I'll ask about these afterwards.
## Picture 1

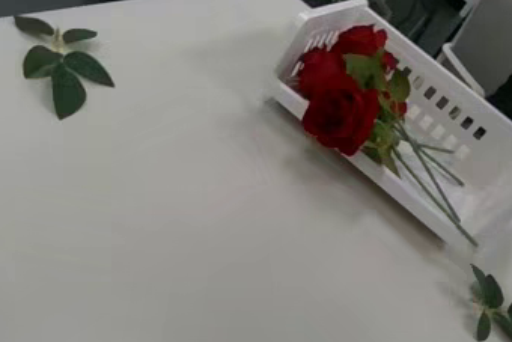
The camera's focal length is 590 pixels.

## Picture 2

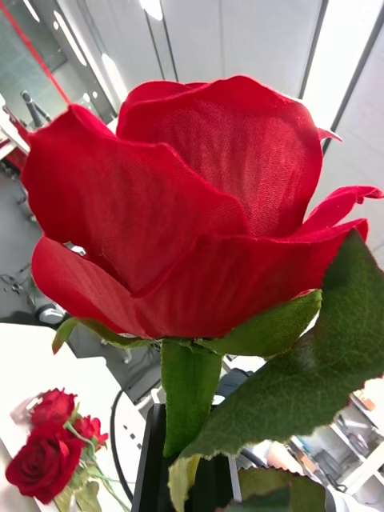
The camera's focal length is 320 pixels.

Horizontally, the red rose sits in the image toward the left.
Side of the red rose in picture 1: right.
